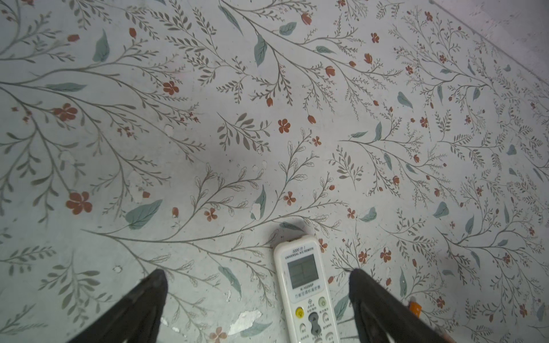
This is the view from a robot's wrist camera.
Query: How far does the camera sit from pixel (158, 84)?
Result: In camera coordinates, pixel (158, 84) has a depth of 196 millimetres.
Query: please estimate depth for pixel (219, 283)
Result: Pixel (219, 283) sits 185 millimetres from the camera.
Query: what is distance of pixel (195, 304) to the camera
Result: From the look of it, pixel (195, 304) is 176 millimetres from the camera.
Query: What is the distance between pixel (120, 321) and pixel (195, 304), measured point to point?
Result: Taking depth into account, pixel (120, 321) and pixel (195, 304) are 137 millimetres apart.
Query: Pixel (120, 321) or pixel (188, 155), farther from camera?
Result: Between pixel (188, 155) and pixel (120, 321), the one that lies farther from the camera is pixel (188, 155).
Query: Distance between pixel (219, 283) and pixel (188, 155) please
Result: From pixel (219, 283) to pixel (188, 155) it is 120 millimetres.
